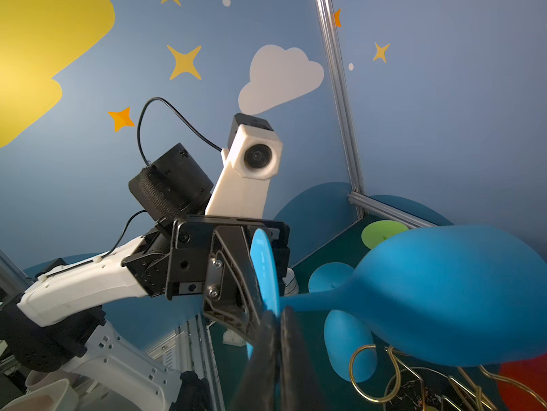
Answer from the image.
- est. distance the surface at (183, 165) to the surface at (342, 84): 70.2 centimetres
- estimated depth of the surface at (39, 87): 48.9 centimetres
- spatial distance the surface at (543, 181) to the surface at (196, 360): 90.2 centimetres
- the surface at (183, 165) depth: 23.4 centimetres
